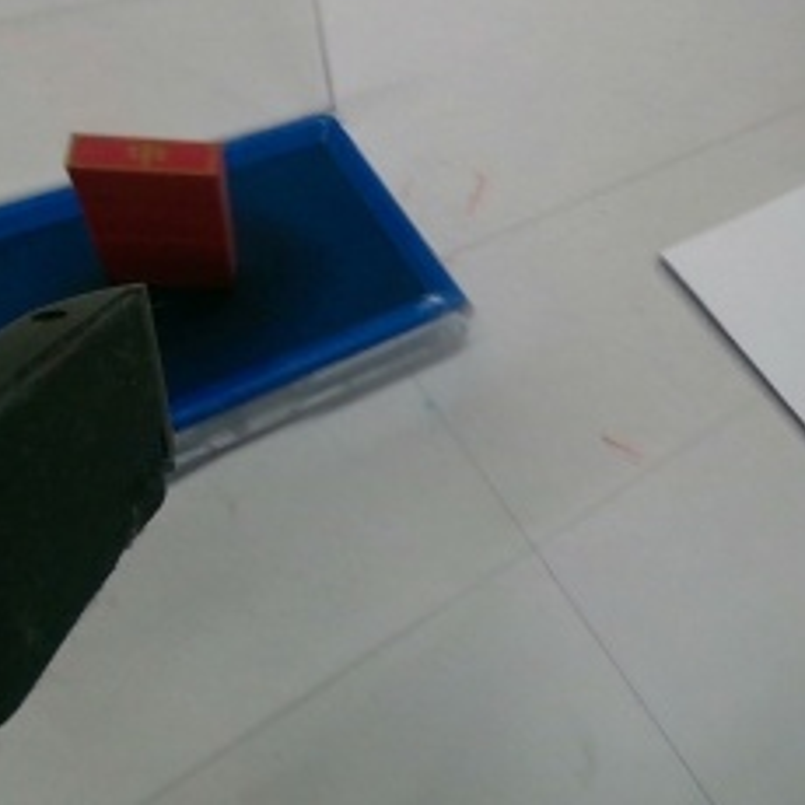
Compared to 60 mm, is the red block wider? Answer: nope
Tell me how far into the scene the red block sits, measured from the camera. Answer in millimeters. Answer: 172 mm
